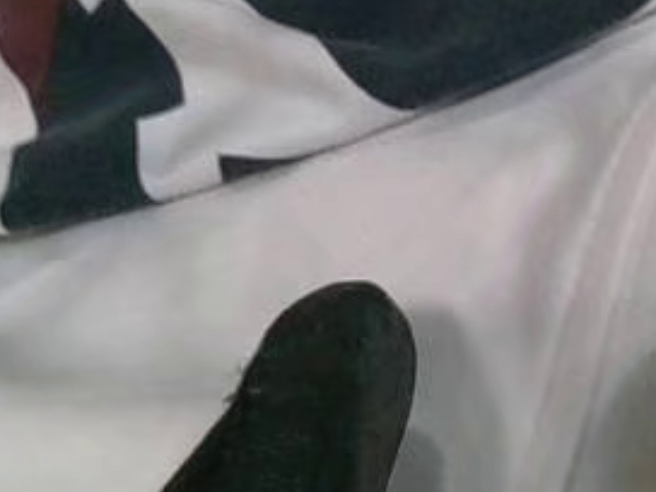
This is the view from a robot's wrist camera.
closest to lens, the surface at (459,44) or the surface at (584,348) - The surface at (584,348)
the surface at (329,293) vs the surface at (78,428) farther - The surface at (78,428)
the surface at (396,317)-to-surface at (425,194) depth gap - 3.2 centimeters
